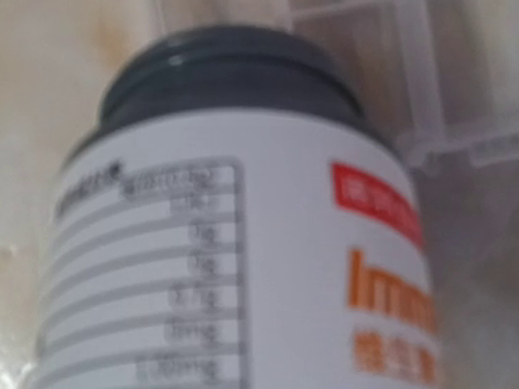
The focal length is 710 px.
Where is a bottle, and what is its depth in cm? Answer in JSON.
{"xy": [235, 293], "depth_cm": 6.7}
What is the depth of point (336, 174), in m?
0.079
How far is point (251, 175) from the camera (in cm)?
7.6
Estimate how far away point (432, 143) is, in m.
0.152
